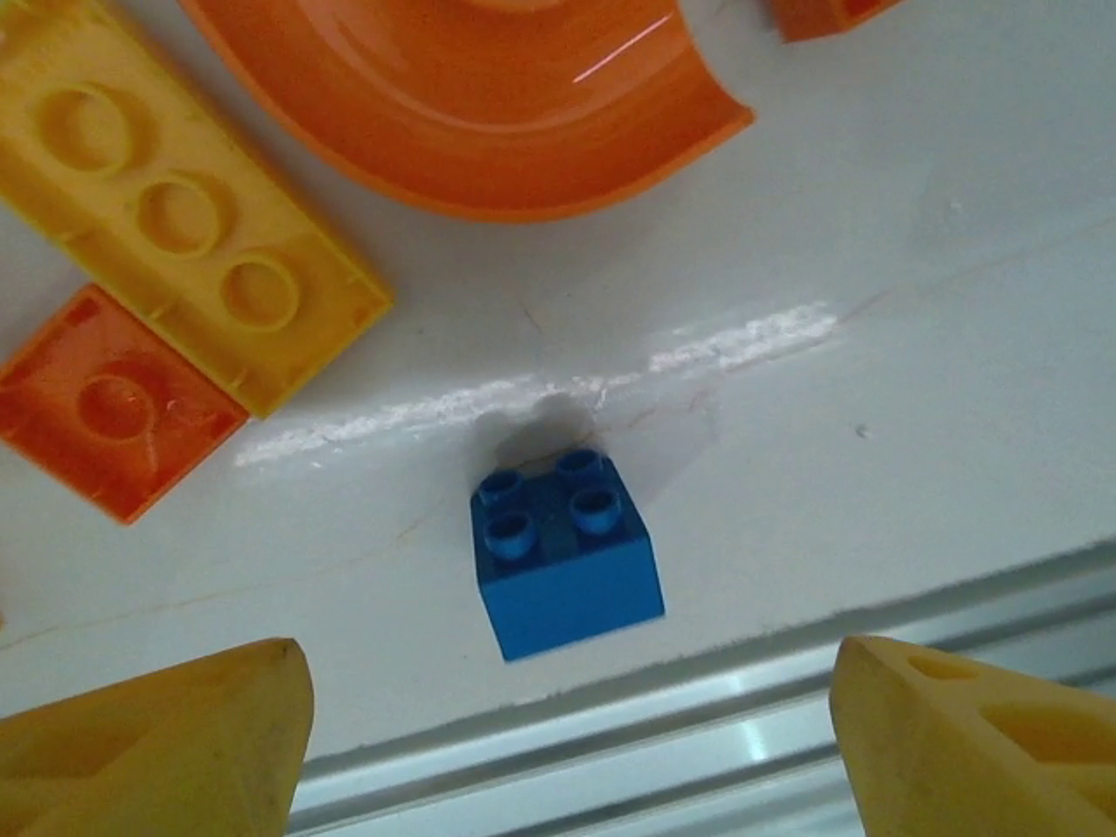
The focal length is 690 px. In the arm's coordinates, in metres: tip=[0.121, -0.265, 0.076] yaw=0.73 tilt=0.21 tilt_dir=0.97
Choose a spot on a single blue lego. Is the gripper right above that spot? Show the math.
Single blue lego: at (567, 555)
Going straight down, the gripper lands at: (533, 548)
Offset right in the picture ~ 0.006 m
Offset up in the picture ~ -0.001 m
Picture right, in the arm's axes = (cos(yaw), sin(yaw)) = (cos(0.73), sin(0.73)) = (0.745, 0.667)
Picture up, in the arm's axes = (-sin(yaw), cos(yaw)) = (-0.667, 0.745)
Move = offset right * picture right + offset up * picture up = 0.006 * (0.745, 0.667) + (-0.001) * (-0.667, 0.745) = (0.005, 0.003) m
Goal = tip + move = (0.121, -0.265) + (0.005, 0.003) = (0.126, -0.262) m
Length of the move = sqrt(0.005**2 + 0.003**2) = 0.006 m
Lined up (within 0.02 m)? 0.006 < 0.02, so yes
